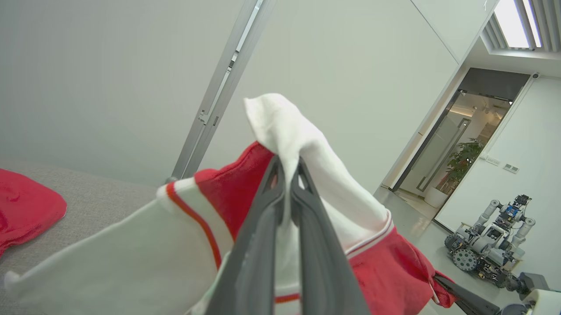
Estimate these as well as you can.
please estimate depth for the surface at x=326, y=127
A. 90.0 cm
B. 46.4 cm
A.

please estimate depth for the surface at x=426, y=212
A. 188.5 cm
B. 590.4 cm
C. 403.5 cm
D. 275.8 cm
C.

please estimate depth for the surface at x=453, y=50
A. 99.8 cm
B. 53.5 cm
A.

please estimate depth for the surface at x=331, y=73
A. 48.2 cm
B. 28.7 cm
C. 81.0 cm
C.

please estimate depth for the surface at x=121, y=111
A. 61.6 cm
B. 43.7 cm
A.

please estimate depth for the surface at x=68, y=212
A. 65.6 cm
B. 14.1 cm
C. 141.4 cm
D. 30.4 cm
D.

